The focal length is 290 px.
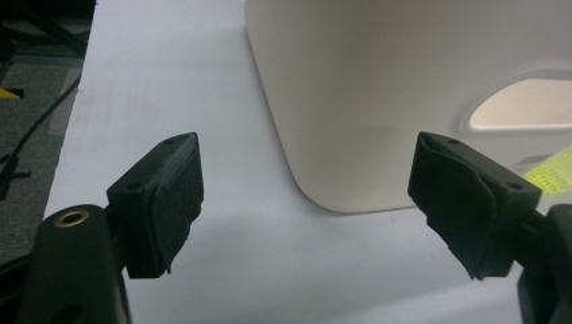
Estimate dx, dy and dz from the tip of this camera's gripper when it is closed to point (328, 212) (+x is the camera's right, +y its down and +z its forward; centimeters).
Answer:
(1.7, 2.4, 7.0)

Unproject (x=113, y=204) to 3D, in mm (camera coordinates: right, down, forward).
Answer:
(-41, 10, 70)

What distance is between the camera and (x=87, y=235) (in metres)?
0.06

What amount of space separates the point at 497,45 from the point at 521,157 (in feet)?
0.33

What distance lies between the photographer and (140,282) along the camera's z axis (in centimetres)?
13.5

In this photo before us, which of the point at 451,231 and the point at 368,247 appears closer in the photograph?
the point at 451,231

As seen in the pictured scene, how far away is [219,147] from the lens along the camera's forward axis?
0.20 metres

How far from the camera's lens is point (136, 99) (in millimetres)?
206

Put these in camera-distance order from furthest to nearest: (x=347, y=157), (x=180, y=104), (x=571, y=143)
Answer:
(x=180, y=104) → (x=571, y=143) → (x=347, y=157)

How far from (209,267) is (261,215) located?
0.04 metres

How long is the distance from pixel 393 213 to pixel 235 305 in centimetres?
11.6

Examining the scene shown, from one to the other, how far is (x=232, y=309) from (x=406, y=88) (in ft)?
0.40

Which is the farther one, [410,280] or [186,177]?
[410,280]

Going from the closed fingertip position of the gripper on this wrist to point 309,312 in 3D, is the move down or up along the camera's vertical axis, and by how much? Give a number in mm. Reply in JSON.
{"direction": "down", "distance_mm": 67}

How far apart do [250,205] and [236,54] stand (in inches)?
6.25

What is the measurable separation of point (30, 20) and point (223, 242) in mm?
1419

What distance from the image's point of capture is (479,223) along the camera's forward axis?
0.247ft

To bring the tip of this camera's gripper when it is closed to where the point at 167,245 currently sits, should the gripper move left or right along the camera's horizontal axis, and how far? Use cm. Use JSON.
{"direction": "left", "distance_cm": 4.1}

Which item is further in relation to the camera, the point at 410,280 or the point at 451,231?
the point at 410,280

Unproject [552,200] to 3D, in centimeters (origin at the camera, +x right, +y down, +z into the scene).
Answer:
(22.3, 3.2, 24.3)

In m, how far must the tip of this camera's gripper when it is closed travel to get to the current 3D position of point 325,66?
0.05

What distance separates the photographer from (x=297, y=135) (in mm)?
164

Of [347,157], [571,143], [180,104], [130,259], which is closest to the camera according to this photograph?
[130,259]

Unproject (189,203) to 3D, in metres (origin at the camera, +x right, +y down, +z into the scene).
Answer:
(-0.030, 0.013, 0.091)

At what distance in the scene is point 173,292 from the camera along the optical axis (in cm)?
13.6

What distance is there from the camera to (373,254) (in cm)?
17.3

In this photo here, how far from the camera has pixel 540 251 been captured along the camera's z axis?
64 mm
